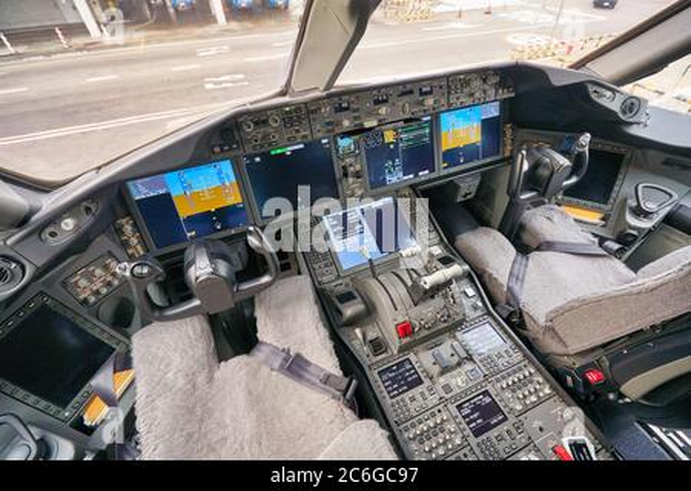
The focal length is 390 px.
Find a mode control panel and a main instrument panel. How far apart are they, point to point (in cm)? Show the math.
Mode control panel: pixel (376, 106), depth: about 120.6 cm
Main instrument panel: pixel (324, 154), depth: about 123.0 cm
Offset in the image plane: about 21.7 cm
Depth offset = 123.0 - 120.6 = 2.4 cm
Straight-line distance = sqrt(offset in the image plane^2 + depth offset^2) = sqrt(21.7^2 + 2.4^2) = 21.8 cm
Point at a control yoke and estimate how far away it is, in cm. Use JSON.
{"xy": [203, 278], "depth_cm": 92.5}
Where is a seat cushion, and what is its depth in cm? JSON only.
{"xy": [244, 390], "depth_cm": 90.0}
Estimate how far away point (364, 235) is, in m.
1.339
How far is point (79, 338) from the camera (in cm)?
105.0
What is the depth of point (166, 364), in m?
0.906
